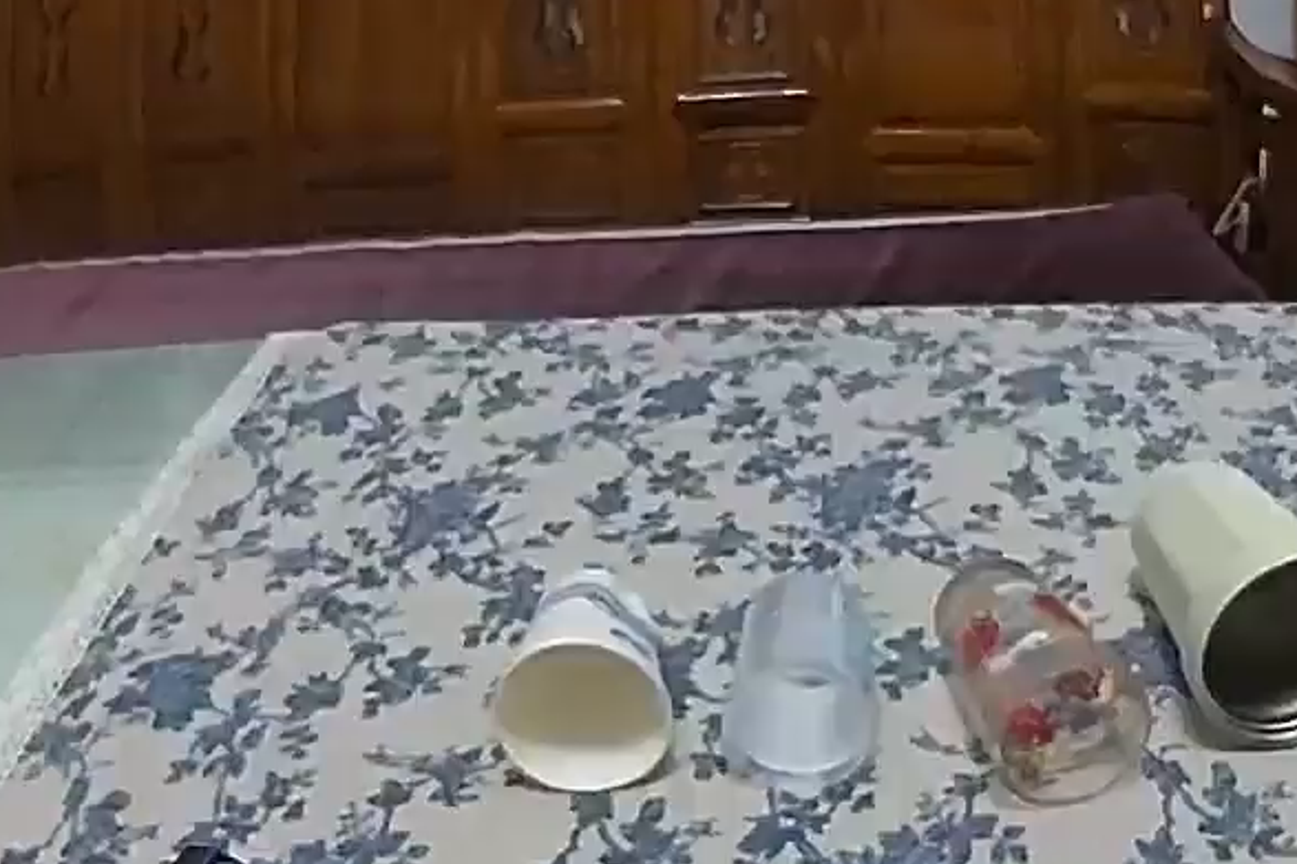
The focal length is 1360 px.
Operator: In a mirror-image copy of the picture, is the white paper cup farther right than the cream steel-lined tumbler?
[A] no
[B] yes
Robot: [B] yes
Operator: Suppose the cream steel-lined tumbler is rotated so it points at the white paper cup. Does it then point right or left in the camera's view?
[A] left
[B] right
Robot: [A] left
